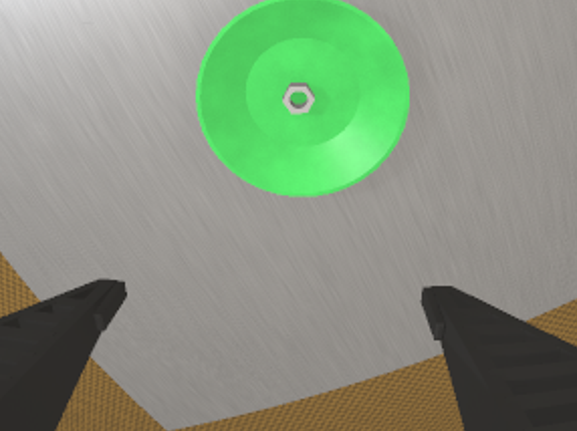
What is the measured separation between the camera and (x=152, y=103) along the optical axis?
343mm

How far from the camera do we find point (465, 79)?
12.83 inches

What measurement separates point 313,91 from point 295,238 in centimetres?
12.6

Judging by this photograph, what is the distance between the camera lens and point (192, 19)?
12.23 inches

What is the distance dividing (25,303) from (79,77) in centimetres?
141.6

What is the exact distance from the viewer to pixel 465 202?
37.8 centimetres

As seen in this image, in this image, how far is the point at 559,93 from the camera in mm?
326

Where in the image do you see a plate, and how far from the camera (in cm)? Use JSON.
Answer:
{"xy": [339, 85], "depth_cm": 32.9}

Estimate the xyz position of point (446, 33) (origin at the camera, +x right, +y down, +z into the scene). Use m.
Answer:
(0.108, -0.125, 0.309)

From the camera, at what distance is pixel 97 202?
1.274ft

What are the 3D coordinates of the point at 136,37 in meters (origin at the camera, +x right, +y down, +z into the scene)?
(-0.108, -0.123, 0.318)

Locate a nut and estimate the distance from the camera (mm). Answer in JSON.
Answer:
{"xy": [303, 105], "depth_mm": 330}

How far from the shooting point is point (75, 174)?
0.375m

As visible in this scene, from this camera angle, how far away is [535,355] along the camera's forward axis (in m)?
0.074
